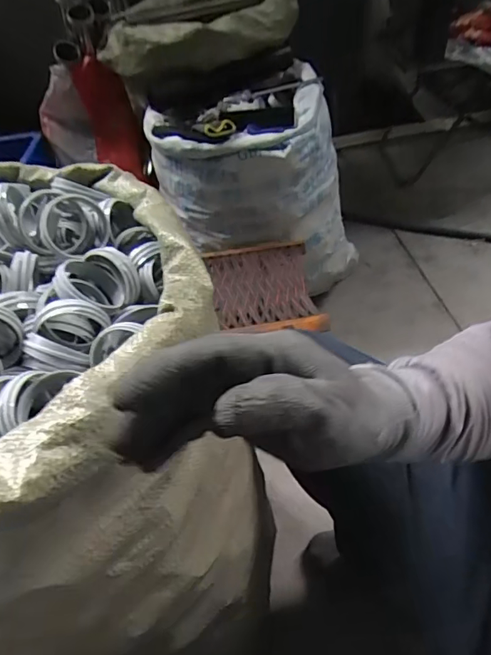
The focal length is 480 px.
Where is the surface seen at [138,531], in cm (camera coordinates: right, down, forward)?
(-8.0, 15.2, 35.8)

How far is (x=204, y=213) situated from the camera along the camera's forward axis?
1.012 metres

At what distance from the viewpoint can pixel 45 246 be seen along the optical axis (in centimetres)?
43.5

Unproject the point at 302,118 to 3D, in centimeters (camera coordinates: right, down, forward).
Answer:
(11.0, -40.8, 93.7)

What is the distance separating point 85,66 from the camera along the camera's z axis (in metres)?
1.170

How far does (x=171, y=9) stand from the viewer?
1.085 metres

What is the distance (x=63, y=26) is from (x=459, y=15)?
38.93 inches

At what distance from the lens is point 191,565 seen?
0.439 m

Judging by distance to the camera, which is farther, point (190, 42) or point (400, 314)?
point (400, 314)

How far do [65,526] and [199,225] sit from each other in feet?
2.635

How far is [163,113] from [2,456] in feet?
2.957

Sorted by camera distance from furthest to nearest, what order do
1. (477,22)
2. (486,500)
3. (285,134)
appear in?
1. (477,22)
2. (285,134)
3. (486,500)

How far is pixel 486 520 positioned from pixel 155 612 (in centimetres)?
32.3

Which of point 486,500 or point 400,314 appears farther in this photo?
point 400,314

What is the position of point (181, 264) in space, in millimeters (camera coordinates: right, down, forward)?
(-55, -53, 409)

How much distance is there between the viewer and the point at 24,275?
422 mm

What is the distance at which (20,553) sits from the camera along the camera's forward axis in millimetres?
300

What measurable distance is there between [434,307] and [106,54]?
3.372ft

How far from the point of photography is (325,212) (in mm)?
1087

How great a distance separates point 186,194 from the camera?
3.253 feet

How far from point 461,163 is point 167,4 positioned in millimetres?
997

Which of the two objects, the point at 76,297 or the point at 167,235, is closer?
the point at 76,297

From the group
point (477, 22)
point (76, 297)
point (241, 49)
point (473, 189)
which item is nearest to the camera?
point (76, 297)
